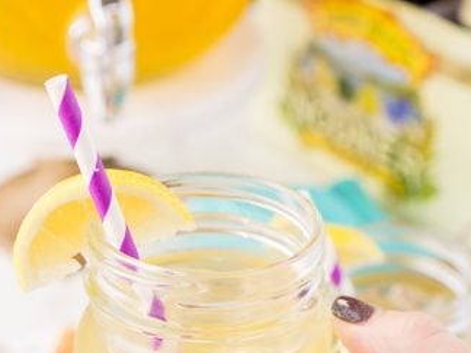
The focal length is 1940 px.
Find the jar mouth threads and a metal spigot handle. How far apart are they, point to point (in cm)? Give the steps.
Jar mouth threads: at (221, 257), depth ≈ 62.5 cm
Metal spigot handle: at (102, 37), depth ≈ 79.3 cm
Difference in the image plane ≈ 10.6 cm
Depth difference = 79.3 - 62.5 = 16.8 cm
Distance = √(difference in the image plane² + depth difference²) = √(10.6² + 16.8²) = 19.9 cm
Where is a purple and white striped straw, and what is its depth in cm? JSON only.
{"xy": [95, 176], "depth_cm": 56.1}
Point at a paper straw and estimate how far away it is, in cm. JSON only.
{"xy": [154, 305], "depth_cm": 57.3}
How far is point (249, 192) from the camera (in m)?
0.62
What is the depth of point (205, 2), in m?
0.88
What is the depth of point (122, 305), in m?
0.58
